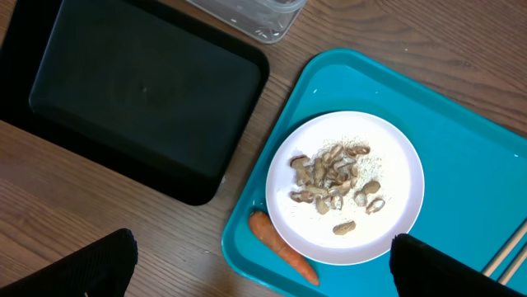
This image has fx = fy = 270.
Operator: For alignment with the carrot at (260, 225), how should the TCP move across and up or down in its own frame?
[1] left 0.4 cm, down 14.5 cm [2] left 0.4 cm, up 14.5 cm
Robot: 1
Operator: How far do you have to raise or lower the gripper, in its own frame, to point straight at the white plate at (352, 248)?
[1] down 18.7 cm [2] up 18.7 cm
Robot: 1
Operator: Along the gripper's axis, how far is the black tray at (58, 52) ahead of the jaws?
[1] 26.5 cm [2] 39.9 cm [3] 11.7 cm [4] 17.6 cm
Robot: 1
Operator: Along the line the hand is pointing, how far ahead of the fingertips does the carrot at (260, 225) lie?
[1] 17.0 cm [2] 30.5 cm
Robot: 1
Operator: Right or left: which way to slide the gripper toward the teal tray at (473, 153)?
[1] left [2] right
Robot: 2
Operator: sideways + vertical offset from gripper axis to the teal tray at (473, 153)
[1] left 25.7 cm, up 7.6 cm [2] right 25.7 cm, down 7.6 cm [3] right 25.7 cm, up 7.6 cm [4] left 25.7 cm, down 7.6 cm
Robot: 2
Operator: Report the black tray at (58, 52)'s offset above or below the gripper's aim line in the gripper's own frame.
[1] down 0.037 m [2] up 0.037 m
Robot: 2
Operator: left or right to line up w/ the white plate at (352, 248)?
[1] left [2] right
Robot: 2
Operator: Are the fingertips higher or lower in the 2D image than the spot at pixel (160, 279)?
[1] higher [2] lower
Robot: 1
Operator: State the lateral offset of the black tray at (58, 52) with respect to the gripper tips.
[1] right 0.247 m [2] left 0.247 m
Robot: 2
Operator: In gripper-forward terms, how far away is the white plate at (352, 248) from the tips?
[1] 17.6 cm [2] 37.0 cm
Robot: 1
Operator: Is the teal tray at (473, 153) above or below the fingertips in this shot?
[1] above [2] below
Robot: 1
